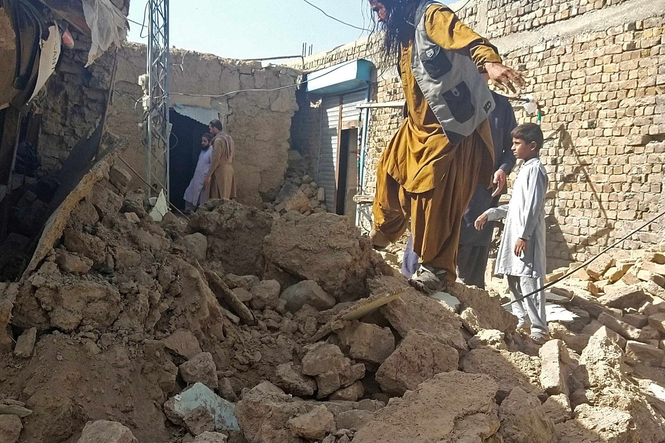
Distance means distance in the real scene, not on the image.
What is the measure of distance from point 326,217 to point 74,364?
173cm

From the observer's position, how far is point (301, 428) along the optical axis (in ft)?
7.15

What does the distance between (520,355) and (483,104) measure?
162 cm

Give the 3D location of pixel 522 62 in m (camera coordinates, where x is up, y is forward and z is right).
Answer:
(2.15, 8.16, 2.55)

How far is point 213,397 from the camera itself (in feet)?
8.35

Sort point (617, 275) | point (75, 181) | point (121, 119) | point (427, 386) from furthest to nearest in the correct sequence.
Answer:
1. point (121, 119)
2. point (617, 275)
3. point (75, 181)
4. point (427, 386)

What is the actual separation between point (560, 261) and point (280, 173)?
638cm

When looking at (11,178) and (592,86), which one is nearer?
(11,178)

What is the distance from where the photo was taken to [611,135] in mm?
7185

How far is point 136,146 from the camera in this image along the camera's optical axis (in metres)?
9.85

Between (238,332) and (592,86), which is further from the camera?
(592,86)

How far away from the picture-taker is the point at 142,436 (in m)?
2.30

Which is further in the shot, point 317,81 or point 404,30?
point 317,81

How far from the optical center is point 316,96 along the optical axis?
12333mm

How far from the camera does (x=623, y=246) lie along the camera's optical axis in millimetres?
7101

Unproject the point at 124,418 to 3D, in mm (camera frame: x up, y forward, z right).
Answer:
(-796, 2345, -842)

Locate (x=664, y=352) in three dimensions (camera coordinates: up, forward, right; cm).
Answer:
(-121, 559, 306)

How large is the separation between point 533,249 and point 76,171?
3.60 m

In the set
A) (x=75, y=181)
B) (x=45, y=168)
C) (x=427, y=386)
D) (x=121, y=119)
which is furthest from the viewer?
(x=121, y=119)

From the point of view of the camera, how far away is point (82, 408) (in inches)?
90.5

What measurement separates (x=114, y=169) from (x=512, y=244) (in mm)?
3173

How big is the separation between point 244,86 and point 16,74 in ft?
29.1

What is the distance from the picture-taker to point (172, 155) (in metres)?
11.4
